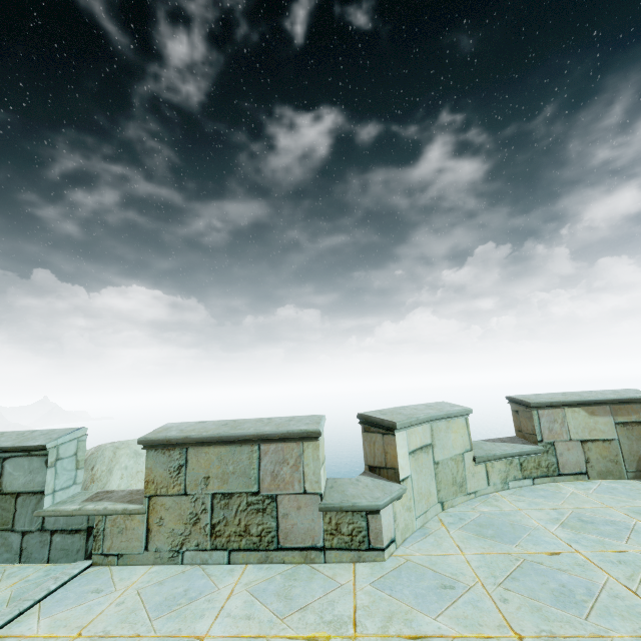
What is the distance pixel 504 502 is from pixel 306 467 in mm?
3478

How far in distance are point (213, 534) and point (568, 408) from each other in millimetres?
6458

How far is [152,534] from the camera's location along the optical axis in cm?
389

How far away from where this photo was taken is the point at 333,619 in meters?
2.75

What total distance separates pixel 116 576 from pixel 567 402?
749 cm

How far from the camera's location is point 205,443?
4.03 metres

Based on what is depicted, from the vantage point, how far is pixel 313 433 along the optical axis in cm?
385

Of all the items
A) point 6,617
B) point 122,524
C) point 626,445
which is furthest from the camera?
point 626,445

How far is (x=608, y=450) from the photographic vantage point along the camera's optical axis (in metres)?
5.89

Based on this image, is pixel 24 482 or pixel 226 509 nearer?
pixel 226 509

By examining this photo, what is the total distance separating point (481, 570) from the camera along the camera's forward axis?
3.31 m

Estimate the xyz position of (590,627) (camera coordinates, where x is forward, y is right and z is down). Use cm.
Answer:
(249, 210, 238)

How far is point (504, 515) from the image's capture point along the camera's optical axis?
181 inches

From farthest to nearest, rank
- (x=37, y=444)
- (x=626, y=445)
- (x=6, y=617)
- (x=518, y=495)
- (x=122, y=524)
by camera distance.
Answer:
1. (x=626, y=445)
2. (x=518, y=495)
3. (x=37, y=444)
4. (x=122, y=524)
5. (x=6, y=617)

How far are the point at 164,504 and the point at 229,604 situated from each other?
147cm

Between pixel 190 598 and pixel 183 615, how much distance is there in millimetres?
246

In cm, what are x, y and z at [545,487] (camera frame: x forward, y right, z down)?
(562, 394, 292)

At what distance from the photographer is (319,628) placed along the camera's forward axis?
8.71ft

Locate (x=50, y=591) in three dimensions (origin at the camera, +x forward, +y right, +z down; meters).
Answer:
(3.35, -2.82, 2.83)

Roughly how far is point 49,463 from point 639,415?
957 cm

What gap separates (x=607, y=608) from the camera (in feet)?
8.78

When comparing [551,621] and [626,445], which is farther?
[626,445]

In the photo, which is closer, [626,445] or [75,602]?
[75,602]
